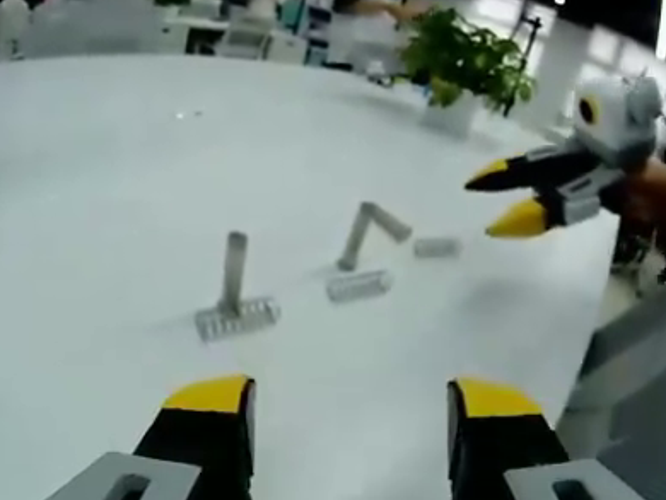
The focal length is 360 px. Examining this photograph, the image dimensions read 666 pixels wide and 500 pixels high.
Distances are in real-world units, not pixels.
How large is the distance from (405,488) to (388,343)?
0.350 feet

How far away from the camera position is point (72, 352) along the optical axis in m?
0.163

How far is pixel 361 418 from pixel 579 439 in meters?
0.171

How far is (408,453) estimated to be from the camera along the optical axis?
176mm

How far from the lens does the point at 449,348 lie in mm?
253

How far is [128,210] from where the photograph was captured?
281 millimetres

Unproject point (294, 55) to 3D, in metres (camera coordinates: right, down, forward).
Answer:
(-0.402, -1.873, 3.139)

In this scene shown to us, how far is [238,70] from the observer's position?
0.922 metres

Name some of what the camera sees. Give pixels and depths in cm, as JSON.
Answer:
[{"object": "potted plant", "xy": [465, 62], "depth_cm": 76.4}]

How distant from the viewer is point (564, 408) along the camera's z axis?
21.9 centimetres

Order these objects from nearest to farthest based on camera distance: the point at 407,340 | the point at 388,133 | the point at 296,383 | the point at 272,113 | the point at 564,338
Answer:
the point at 296,383 < the point at 407,340 < the point at 564,338 < the point at 272,113 < the point at 388,133

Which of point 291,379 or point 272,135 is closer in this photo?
point 291,379

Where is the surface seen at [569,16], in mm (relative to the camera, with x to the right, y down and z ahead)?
(2930, -2863, 3081)

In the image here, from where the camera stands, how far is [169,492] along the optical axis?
5.5 cm

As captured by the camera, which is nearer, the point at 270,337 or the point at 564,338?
the point at 270,337

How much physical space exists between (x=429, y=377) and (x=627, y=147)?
0.242 metres

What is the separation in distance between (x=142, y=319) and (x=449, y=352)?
211mm

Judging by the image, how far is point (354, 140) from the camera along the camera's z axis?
609mm
